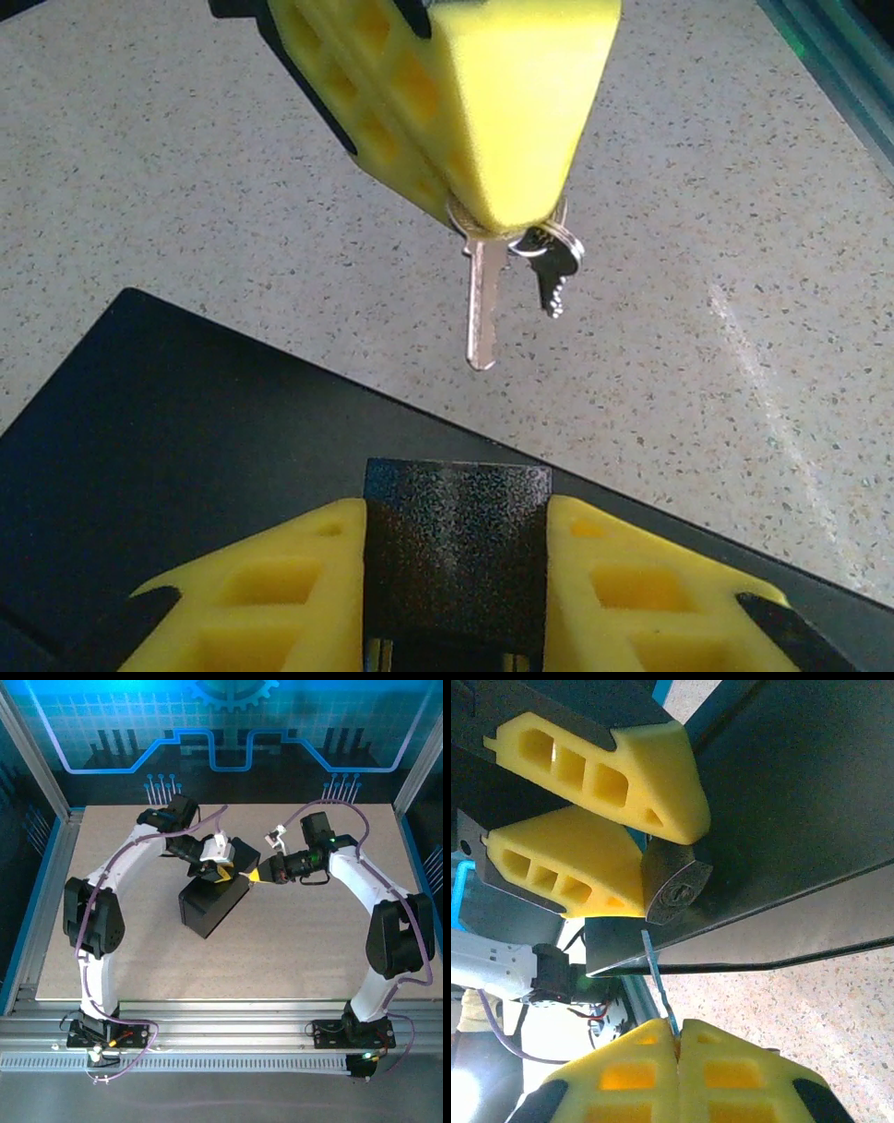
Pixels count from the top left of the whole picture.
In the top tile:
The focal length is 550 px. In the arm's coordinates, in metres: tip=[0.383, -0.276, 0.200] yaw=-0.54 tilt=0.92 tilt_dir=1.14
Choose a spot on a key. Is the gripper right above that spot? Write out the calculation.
Key: at (483, 303)
Going straight down, the gripper lands at: (453, 534)
Offset right in the image ≈ 0.008 m
Offset up in the image ≈ 0.036 m
Image right, in the arm's axes = (cos(yaw), sin(yaw)) = (cos(-0.54), sin(-0.54)) = (0.858, -0.514)
Image up, in the arm's axes = (-sin(yaw), cos(yaw)) = (0.514, 0.858)
Move = offset right × image right + offset up × image up = 0.008 × (0.858, -0.514) + 0.036 × (0.514, 0.858) = (0.025, 0.027) m
Target = tip + move = (0.383, -0.276) + (0.025, 0.027) = (0.408, -0.249) m
Distance to move = √(0.025² + 0.027²) = 0.037 m
Lined up (within 0.02 m)? 0.037 ≥ 0.02, so no
